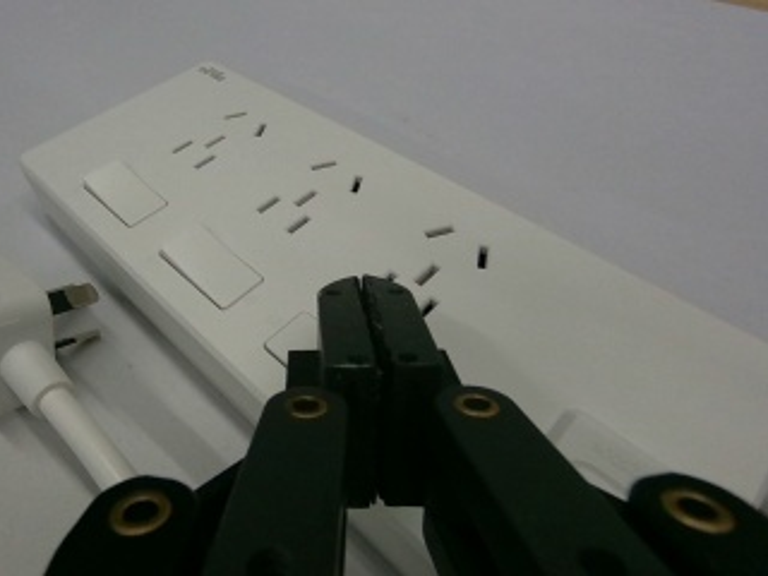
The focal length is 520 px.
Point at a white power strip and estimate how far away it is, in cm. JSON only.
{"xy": [229, 202], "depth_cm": 15.2}
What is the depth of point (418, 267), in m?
0.130
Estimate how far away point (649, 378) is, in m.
0.107
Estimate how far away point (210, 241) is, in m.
0.141
